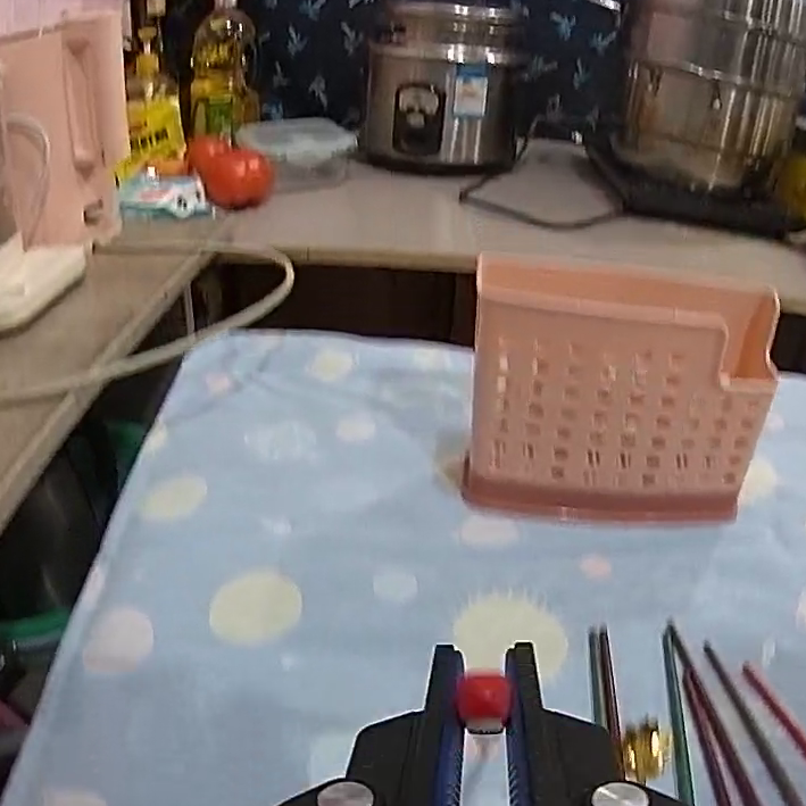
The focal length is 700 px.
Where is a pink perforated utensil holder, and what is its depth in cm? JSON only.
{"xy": [620, 398], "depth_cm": 39.1}
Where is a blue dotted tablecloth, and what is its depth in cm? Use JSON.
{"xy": [279, 540], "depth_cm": 40.5}
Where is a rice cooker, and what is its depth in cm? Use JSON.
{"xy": [441, 84], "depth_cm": 84.6}
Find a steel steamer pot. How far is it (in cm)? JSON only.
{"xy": [709, 75], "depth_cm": 75.2}
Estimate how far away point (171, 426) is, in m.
0.483
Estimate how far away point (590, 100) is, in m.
1.146
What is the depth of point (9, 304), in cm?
44.7
